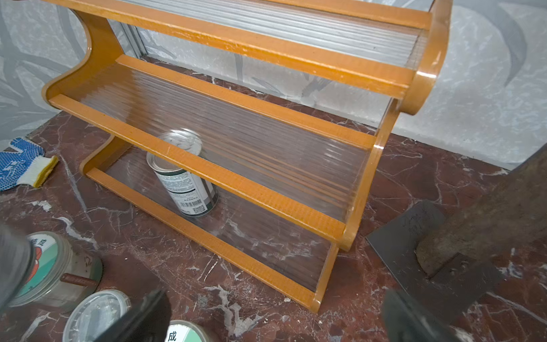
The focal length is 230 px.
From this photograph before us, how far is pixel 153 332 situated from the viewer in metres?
0.084

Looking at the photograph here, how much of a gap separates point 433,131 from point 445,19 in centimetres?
45.0

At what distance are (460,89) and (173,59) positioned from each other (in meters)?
0.790

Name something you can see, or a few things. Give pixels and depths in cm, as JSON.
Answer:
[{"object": "shelf", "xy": [239, 47], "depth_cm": 17.2}]

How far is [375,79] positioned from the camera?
0.139 meters

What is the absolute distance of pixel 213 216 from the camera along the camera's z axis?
16.20 inches

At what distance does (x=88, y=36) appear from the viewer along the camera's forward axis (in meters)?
0.374

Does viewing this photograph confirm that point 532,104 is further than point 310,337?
Yes

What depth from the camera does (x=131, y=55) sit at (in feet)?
2.520

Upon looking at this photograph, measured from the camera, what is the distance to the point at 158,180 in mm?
458

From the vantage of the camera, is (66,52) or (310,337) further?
(66,52)

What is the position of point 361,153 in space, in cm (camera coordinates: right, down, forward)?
(11.1, -2.1, 28.5)

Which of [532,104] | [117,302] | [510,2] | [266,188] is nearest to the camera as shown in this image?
[266,188]

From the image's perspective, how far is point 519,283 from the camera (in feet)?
1.101

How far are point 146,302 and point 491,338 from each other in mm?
435

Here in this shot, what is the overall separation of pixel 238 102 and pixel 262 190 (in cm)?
15.1

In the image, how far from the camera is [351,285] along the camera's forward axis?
1.124ft

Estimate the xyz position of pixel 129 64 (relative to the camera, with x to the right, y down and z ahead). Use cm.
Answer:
(-26.1, -18.1, 41.3)
